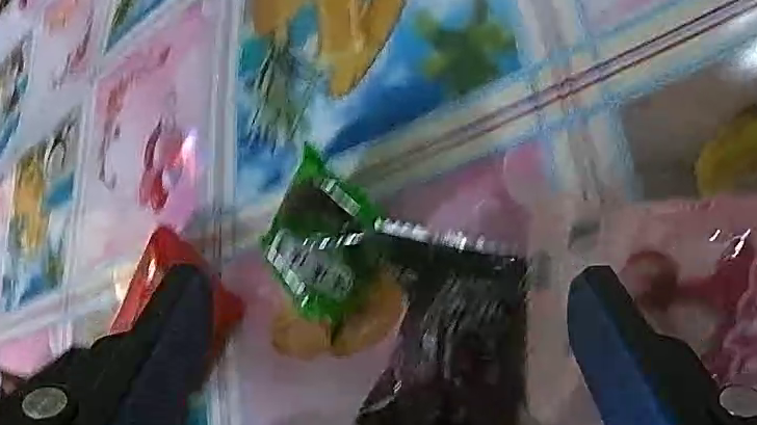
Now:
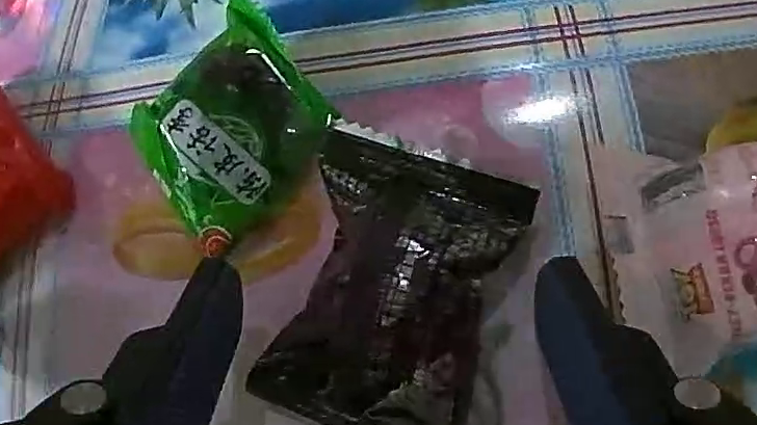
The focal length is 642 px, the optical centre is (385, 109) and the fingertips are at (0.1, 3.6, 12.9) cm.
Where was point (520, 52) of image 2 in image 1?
[527, 121]
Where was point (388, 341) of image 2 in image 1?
[434, 393]
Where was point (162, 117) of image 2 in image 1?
[270, 245]
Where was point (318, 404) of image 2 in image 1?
out of view
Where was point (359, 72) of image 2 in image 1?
[412, 169]
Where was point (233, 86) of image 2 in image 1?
[311, 212]
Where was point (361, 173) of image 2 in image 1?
[407, 262]
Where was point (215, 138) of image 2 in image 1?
[306, 255]
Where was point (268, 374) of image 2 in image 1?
[369, 419]
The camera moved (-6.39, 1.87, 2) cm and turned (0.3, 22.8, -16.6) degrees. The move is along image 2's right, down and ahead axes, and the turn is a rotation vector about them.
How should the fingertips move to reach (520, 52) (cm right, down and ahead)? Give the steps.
Same point in image 1: (527, 121)
Lens distortion: small
With the camera's turn undone = (527, 121) rotated by (-0.3, -22.8, 16.6) degrees = (262, 127)
Disparity in x = 262 - 520 = -258 px
Pixels from centre = 262 - 385 = -123 px
Depth = (focal length * move right - pixels from centre * move ahead) / disparity = (642 * (-6.39) - (-123) * 2) / (-258) = (-4102.38 - (-246)) / (-258) = -3856.38 / (-258) = 14.9 cm
Right of the camera = (x - centre x) * depth / focal length = (520 - 385) * 14.9 / 642 = 3.1 cm
Down from the camera = (y - centre y) * depth / focal length = (52 - 109) * 14.9 / 642 = -1.3 cm
From the fingertips = (right, down, depth) - fingertips = (3.1, -1.3, 14.9) - (0.1, 3.6, 12.9) = (3.0, -4.9, 2.0) cm
If I closed now, would that point be between the fingertips? no
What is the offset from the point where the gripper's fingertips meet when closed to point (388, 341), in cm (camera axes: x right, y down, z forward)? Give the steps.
Same point in image 1: (434, 393)
Lens distortion: large, but it mostly cancels out here
With the camera's turn undone = (434, 393) rotated by (-0.3, -22.8, 16.6) degrees = (81, 383)
Disparity in x = 81 - 388 = -307 px
Pixels from centre = 81 - 385 = -304 px
Depth = (focal length * move right - pixels from centre * move ahead) / disparity = (642 * (-6.39) - (-304) * 2) / (-307) = (-4102.38 - (-608)) / (-307) = -3494.38 / (-307) = 11.4 cm
Right of the camera: about 0.1 cm
Down from the camera: about 4.3 cm
From the fingertips = (right, down, depth) - fingertips = (0.1, 4.3, 11.4) - (0.1, 3.6, 12.9) = (0.0, 0.7, -1.5) cm
If I closed now, would that point be between the fingertips? yes
